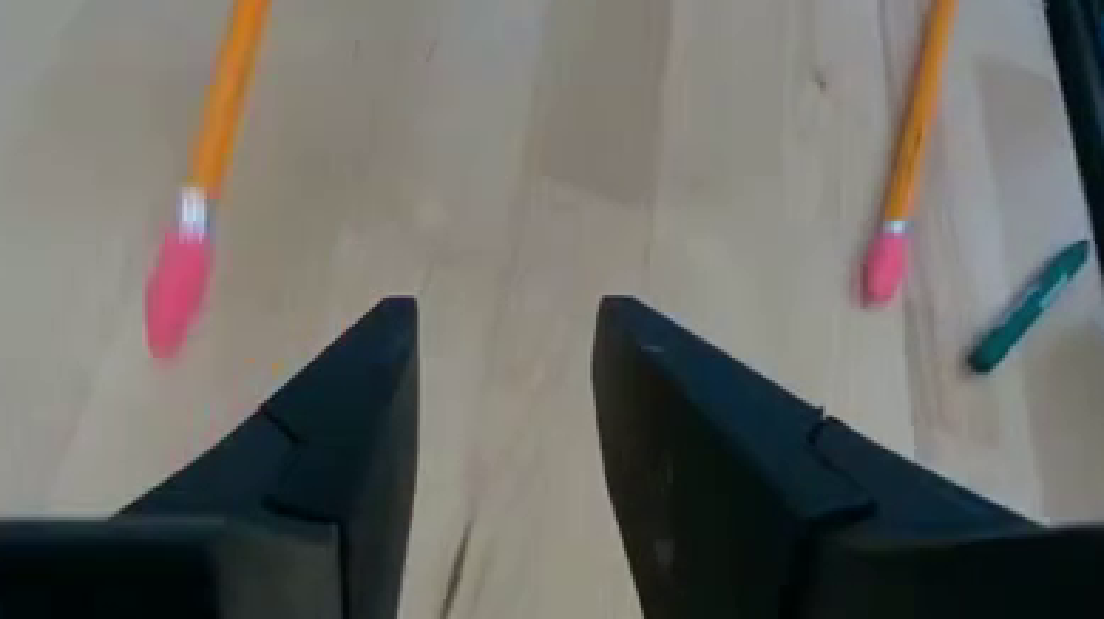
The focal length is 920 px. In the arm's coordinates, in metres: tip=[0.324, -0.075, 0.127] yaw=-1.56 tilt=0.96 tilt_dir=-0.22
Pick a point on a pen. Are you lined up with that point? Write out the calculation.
Pen: at (1054, 276)
Spot straight below the gripper: (292, 573)
Offset right in the image ≈ 0.267 m
Offset up in the image ≈ 0.113 m
Image right, in the arm's axes = (cos(yaw), sin(yaw)) = (cos(-1.56), sin(-1.56)) = (0.011, -1.000)
Image up, in the arm's axes = (-sin(yaw), cos(yaw)) = (1.000, 0.011)
Move = offset right × image right + offset up × image up = 0.267 × (0.011, -1.000) + 0.113 × (1.000, 0.011) = (0.116, -0.266) m
New position = tip + move = (0.324, -0.075) + (0.116, -0.266) = (0.440, -0.341) m
Distance to move = √(0.116² + (-0.266)²) = 0.290 m
Lined up (within 0.02 m)? 0.290 ≥ 0.02, so no
